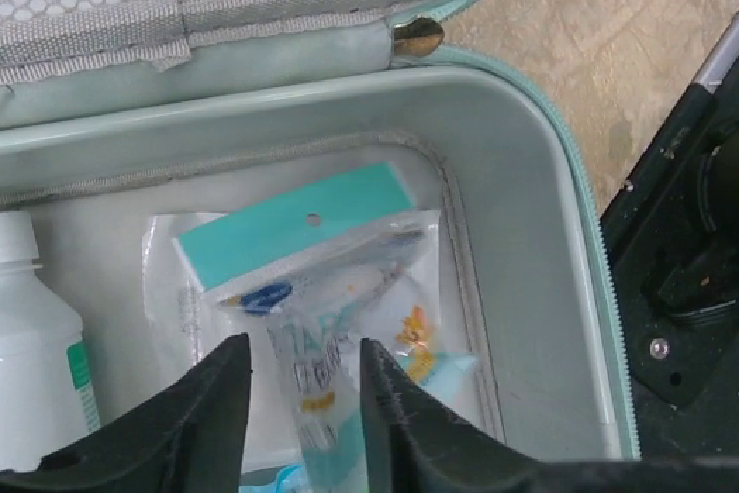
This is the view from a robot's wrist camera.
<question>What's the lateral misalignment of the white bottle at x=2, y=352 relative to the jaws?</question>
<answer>Left 88 millimetres.</answer>
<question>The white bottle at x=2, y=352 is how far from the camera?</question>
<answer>Approx. 158 millimetres.</answer>
